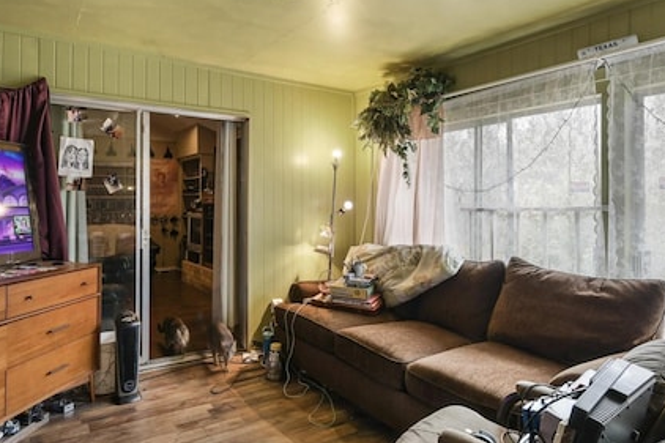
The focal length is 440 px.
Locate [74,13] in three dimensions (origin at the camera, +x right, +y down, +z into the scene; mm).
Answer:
(-1531, -1236, 2482)

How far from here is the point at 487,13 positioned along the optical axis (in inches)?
104

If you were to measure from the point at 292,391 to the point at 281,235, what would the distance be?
134 cm

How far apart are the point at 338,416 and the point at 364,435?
25 cm

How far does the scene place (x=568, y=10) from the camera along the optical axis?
258cm

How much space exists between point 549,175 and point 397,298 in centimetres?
127

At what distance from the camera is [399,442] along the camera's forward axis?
164 centimetres

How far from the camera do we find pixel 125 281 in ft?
10.7

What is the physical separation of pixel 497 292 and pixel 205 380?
2.13 metres

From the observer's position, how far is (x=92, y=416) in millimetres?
2649

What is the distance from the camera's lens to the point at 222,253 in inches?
148

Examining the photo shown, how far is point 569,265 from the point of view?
2.77 metres

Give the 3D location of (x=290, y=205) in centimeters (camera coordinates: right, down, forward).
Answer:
(-39, -15, 397)

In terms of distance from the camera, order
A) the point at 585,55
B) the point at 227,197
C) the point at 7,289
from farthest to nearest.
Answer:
the point at 227,197, the point at 585,55, the point at 7,289

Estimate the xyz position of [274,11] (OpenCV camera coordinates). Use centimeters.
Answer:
(-34, -123, 251)

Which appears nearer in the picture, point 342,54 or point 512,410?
point 512,410

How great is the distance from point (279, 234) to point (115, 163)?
146cm

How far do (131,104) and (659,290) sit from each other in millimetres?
3398

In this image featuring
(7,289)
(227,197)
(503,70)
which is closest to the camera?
(7,289)

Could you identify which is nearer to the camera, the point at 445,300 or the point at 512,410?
the point at 512,410

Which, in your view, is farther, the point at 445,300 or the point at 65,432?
the point at 445,300

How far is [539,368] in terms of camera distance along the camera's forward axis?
2229 mm

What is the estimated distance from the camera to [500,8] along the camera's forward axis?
2.56 m
